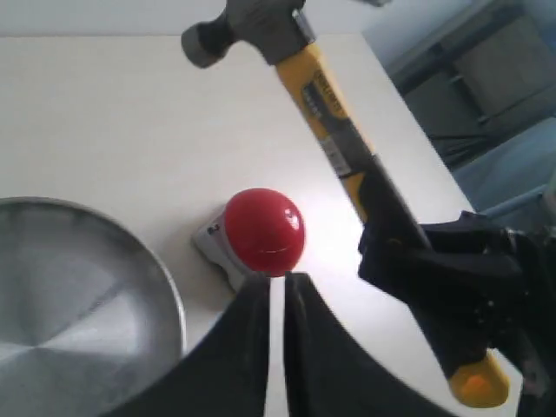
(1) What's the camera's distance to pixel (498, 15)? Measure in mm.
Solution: Its depth is about 1204 millimeters.
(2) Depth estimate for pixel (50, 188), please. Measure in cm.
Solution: 34.4 centimeters.
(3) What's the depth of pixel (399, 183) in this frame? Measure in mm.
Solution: Depth: 738 millimeters.
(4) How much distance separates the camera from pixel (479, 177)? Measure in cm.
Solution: That's 149.3 centimeters.
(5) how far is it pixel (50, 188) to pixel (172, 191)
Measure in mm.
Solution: I'd say 108 millimeters.
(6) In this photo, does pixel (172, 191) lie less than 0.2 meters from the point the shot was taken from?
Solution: no
